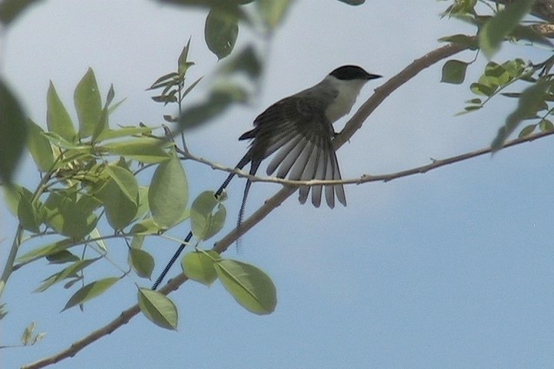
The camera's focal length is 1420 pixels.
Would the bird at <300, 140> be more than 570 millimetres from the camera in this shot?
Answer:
Yep
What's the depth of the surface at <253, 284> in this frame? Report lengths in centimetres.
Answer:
About 70.6 centimetres
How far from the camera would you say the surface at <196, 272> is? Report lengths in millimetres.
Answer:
About 714 millimetres
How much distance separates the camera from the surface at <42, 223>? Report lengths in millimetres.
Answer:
About 707 millimetres
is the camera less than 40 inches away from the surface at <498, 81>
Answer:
Yep
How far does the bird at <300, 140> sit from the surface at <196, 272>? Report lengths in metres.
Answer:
About 0.437 metres
